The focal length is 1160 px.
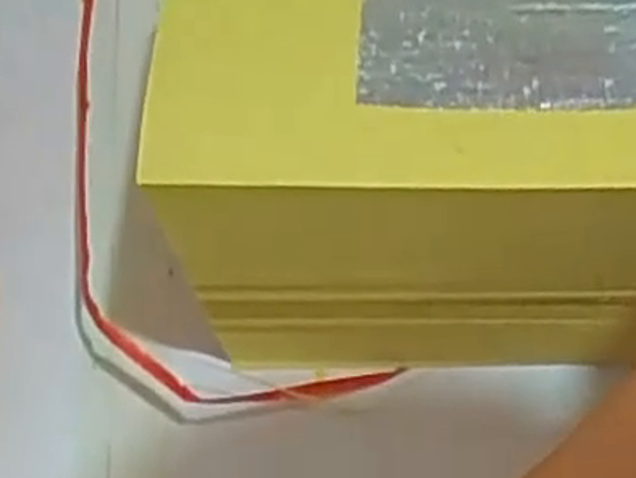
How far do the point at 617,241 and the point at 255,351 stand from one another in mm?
169

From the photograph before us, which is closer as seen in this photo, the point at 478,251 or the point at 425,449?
the point at 478,251

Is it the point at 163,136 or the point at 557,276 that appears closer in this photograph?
the point at 163,136

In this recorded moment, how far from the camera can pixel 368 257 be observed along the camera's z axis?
0.417m

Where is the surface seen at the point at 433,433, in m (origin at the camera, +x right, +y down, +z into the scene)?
(0.049, 0.082, 0.485)

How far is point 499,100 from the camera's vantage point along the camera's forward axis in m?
0.388

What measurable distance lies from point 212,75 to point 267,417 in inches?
6.45

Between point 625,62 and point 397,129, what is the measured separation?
0.268 feet

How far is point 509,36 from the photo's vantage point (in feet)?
1.311

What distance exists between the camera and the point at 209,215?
396 millimetres

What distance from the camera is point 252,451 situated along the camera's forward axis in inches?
19.10

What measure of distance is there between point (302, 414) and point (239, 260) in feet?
0.315

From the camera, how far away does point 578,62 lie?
39.2 cm

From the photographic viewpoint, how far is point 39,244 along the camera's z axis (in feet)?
1.909

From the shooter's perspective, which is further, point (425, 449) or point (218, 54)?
point (425, 449)

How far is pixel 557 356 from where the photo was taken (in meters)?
0.485

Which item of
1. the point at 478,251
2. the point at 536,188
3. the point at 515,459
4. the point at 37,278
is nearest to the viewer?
the point at 536,188

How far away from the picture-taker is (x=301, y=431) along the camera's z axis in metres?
0.488

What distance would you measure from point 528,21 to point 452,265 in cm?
9.0

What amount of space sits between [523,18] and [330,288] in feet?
0.400

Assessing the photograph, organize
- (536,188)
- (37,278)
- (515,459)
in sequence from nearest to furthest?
(536,188) < (515,459) < (37,278)

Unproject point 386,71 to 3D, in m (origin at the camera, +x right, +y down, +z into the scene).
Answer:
(0.023, -0.056, 0.393)

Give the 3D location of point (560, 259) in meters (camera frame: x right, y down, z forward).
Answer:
(0.087, 0.007, 0.412)
